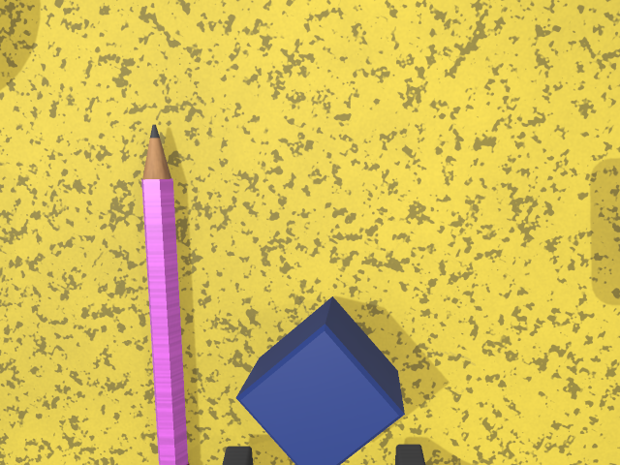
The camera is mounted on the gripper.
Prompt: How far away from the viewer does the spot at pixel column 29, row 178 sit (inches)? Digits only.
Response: 5.1

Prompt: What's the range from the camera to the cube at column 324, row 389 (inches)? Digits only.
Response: 4.0

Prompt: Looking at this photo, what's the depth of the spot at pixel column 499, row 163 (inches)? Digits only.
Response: 4.6

